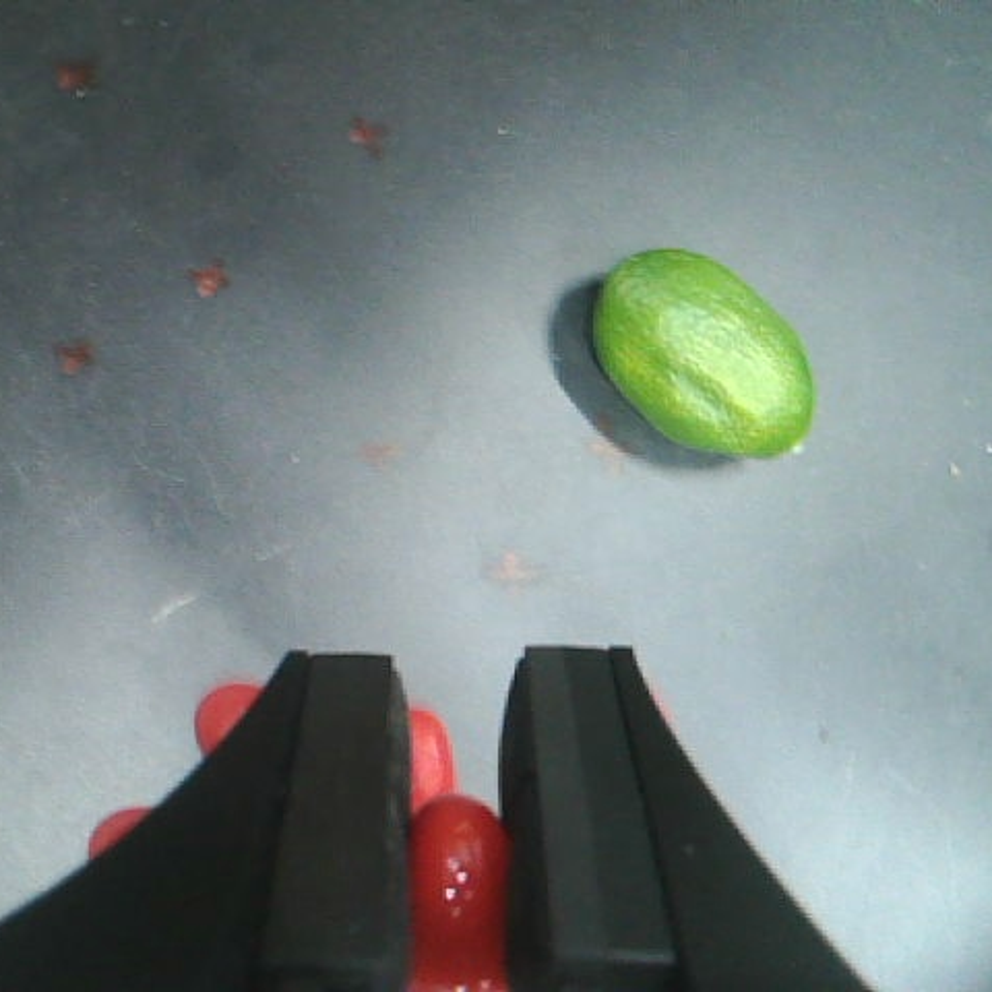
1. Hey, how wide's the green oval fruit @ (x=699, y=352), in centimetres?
5.1 cm
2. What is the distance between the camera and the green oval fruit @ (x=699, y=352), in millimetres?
314 mm
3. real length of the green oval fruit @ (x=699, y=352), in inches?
3.2 in
